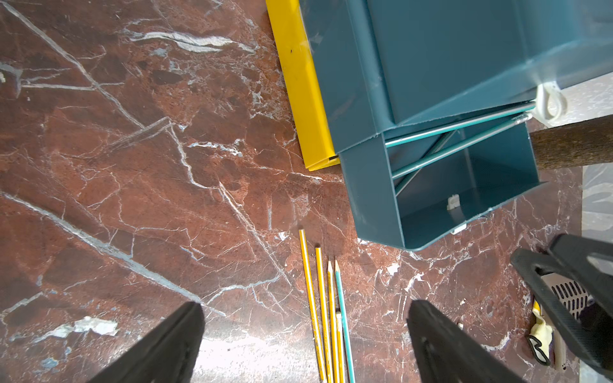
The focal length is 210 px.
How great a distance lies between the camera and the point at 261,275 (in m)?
0.25

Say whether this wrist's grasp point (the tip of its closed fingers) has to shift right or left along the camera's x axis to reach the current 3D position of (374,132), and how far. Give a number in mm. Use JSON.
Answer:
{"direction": "right", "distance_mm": 48}

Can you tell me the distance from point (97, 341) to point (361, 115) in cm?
29.0

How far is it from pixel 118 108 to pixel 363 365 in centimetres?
39.9

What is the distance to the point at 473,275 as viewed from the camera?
0.38m

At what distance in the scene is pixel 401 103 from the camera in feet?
0.42

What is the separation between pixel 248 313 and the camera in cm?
23.9

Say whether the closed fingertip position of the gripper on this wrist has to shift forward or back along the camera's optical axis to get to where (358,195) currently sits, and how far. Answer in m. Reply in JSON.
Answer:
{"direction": "forward", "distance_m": 0.097}

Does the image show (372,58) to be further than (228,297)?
No

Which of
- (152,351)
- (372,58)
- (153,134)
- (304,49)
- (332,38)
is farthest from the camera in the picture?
(153,134)

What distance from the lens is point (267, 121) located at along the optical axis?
0.862ft

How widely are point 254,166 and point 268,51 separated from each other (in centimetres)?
13.9

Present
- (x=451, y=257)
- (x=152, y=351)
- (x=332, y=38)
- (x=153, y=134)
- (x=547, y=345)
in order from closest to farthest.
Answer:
(x=152, y=351) < (x=332, y=38) < (x=153, y=134) < (x=451, y=257) < (x=547, y=345)

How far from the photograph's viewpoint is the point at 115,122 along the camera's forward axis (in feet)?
0.68

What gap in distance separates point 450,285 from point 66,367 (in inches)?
18.61

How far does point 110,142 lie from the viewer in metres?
0.21

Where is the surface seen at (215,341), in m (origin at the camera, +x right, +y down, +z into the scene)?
(-0.094, 0.148, 0.225)

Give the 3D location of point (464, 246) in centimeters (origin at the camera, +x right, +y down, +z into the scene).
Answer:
(27.6, 9.0, 37.1)

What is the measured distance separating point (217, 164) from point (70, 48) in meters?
0.16

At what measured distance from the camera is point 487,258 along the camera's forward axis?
0.39m

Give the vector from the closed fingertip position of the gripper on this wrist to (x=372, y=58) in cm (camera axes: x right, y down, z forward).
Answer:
(4.2, -12.8, 4.0)

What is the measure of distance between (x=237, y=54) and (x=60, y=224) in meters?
0.23

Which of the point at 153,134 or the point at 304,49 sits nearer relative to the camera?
the point at 304,49

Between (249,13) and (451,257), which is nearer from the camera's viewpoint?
(249,13)

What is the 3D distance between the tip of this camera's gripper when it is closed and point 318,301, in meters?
0.19

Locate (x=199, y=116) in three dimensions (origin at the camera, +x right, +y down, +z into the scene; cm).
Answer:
(-11.6, -7.6, 23.6)

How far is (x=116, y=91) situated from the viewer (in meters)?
0.21
